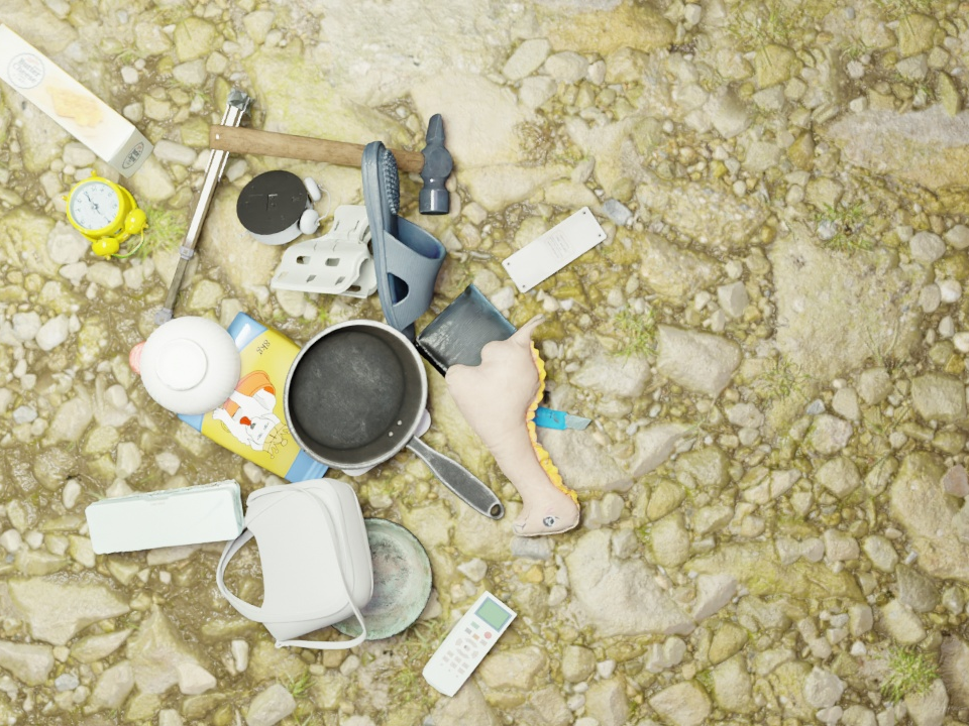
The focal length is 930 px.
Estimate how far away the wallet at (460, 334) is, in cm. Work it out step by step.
Edge pixels: (432, 365), (494, 306)
Real size ≈ 11.3 cm
Size in pixels = √((494 − 432)² + (365 − 306)²) = 86 px
Depth = focal length × real size ÷ size in pixels = 930 × 11.3 ÷ 86 = 122.2 cm
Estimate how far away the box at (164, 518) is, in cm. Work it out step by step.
Edge pixels: (88, 531), (243, 508)
Real size ≈ 19.8 cm
Size in pixels = √((243 − 88)² + (531 − 508)²) = 157 px
Depth = focal length × real size ÷ size in pixels = 930 × 19.8 ÷ 157 = 117.3 cm
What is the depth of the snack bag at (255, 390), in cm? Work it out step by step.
Edge pixels: (181, 415), (300, 481)
Real size ≈ 17.3 cm
Size in pixels = √((300 − 181)² + (481 − 415)²) = 136 px
Depth = focal length × real size ÷ size in pixels = 930 × 17.3 ÷ 136 = 118.3 cm
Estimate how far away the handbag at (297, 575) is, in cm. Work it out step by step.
Edge pixels: (312, 479), (311, 649)
Real size ≈ 21.1 cm
Size in pixels = √((312 − 311)² + (649 − 479)²) = 170 px
Depth = focal length × real size ÷ size in pixels = 930 × 21.1 ÷ 170 = 115.4 cm
